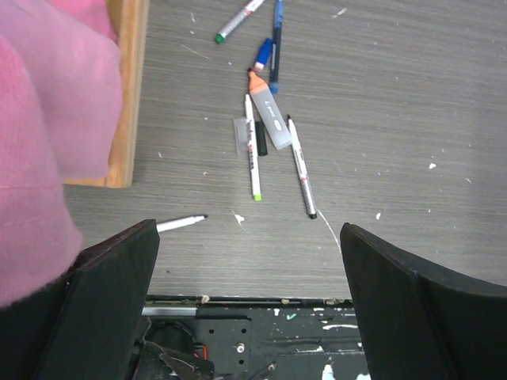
jaw tip to the blue cap at (264, 51) distance:
287 mm
forward gripper travel left to the orange-tipped grey marker at (263, 98):
238 mm
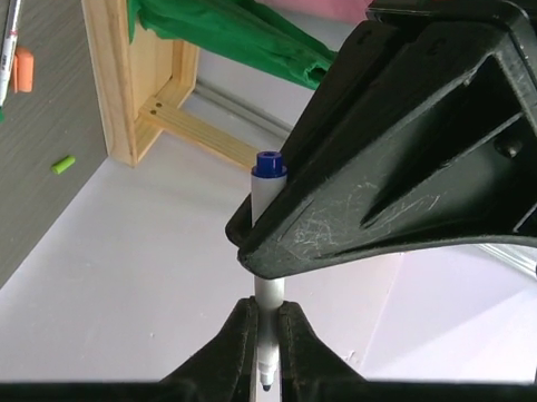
jaw tip to the white pen at (15, 10) distance:
444 mm
forward gripper travel left to the blue cap at (270, 162):
13 mm
